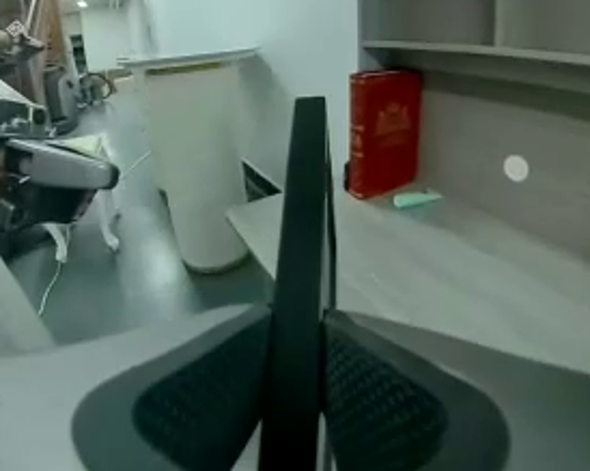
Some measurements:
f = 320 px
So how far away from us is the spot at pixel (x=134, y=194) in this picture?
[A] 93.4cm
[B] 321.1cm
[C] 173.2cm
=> [C]
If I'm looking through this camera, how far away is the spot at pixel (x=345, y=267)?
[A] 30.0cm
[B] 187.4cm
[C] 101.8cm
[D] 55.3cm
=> [D]
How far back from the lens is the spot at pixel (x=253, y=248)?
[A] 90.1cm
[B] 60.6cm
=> [B]
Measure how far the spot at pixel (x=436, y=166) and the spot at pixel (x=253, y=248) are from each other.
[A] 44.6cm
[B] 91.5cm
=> [A]
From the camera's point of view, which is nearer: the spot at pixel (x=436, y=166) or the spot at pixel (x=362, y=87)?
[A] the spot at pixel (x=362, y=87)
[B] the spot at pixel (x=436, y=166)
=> [A]
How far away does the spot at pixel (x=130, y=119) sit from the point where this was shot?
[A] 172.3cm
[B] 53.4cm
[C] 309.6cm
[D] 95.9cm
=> [C]
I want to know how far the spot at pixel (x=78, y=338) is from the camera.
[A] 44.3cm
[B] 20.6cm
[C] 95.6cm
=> [C]
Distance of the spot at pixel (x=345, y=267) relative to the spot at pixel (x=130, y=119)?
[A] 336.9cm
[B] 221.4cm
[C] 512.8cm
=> [A]
